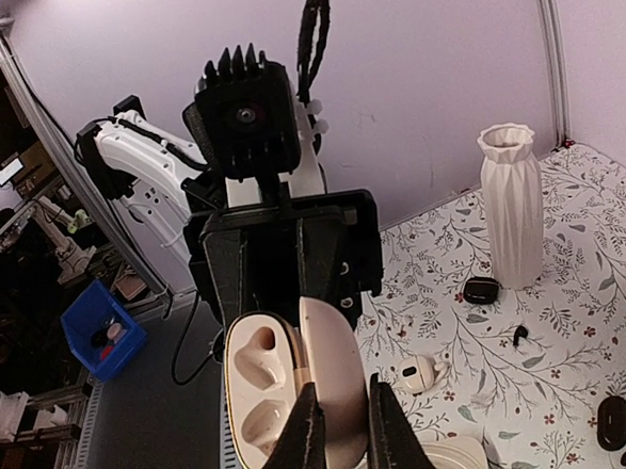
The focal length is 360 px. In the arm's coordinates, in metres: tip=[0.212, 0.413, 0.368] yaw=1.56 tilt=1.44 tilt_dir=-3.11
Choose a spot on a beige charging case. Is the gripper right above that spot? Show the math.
Beige charging case: pixel (271, 357)
Going straight down, the gripper lands at: (347, 397)
Error right in the image ≈ -0.021 m
Error up in the image ≈ 0.013 m
Image right, in the arm's axes = (cos(yaw), sin(yaw)) = (cos(1.56), sin(1.56)) = (0.011, 1.000)
Image up, in the arm's axes = (-sin(yaw), cos(yaw)) = (-1.000, 0.011)
Move = error right × image right + error up × image up = -0.021 × (0.011, 1.000) + 0.013 × (-1.000, 0.011) = (-0.013, -0.021) m
New position = tip + move = (0.212, 0.413) + (-0.013, -0.021) = (0.199, 0.392) m
Length of the move = √((-0.013)² + (-0.021)²) = 0.025 m
Lined up (within 0.02 m)? 0.025 ≥ 0.02, so no
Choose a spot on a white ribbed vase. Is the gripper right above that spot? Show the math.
White ribbed vase: pixel (510, 171)
Going straight down, the gripper lands at: (347, 397)
Error right in the image ≈ 0.157 m
Error up in the image ≈ 0.303 m
Image right, in the arm's axes = (cos(yaw), sin(yaw)) = (cos(1.56), sin(1.56)) = (0.011, 1.000)
Image up, in the arm's axes = (-sin(yaw), cos(yaw)) = (-1.000, 0.011)
Move = error right × image right + error up × image up = 0.157 × (0.011, 1.000) + 0.303 × (-1.000, 0.011) = (-0.301, 0.160) m
New position = tip + move = (0.212, 0.413) + (-0.301, 0.160) = (-0.089, 0.573) m
Length of the move = √((-0.301)² + 0.160²) = 0.341 m
Lined up (within 0.02 m)? 0.341 ≥ 0.02, so no
